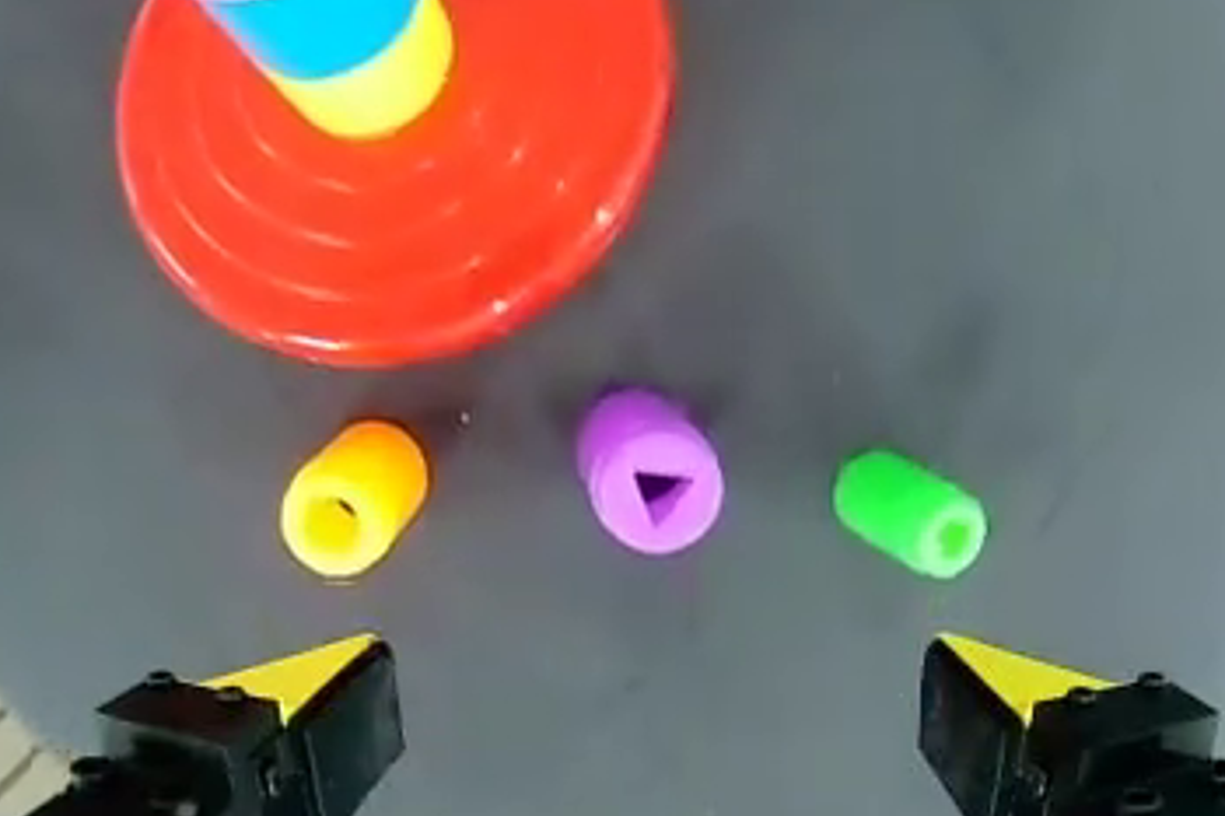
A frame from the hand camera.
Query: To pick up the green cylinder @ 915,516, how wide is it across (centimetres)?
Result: Maybe 2.5 cm.
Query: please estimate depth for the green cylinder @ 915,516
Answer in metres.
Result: Maybe 0.193 m.
